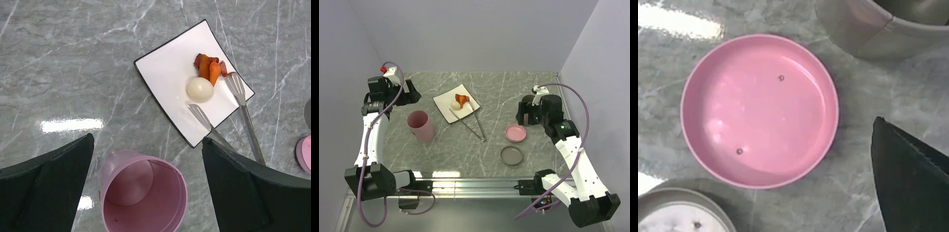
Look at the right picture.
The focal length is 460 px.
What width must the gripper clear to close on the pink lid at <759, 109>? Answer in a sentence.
The width of the pink lid at <759, 109> is 11.3 centimetres.
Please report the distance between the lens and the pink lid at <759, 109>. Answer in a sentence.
The pink lid at <759, 109> has a depth from the camera of 35.2 centimetres.
